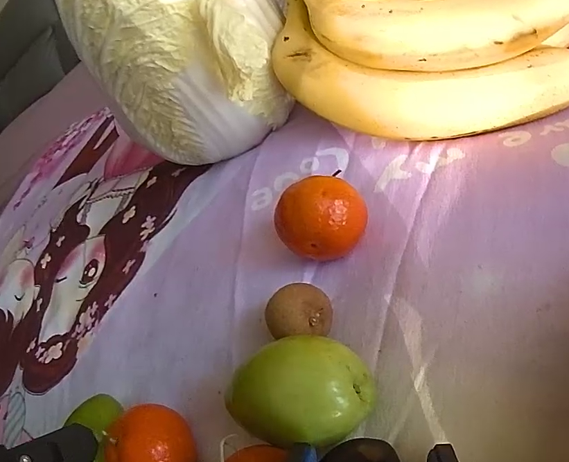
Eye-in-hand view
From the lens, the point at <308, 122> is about 10.0 in away.
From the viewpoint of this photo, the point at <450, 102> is 7.4 in away.
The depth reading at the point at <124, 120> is 9.6 in.
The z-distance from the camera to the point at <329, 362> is 5.0 in.
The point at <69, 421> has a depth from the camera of 6.7 in.
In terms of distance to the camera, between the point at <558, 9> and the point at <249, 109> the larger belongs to the point at <249, 109>.
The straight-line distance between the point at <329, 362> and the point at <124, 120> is 7.7 in.
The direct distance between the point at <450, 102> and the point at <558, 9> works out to 3.0 in.
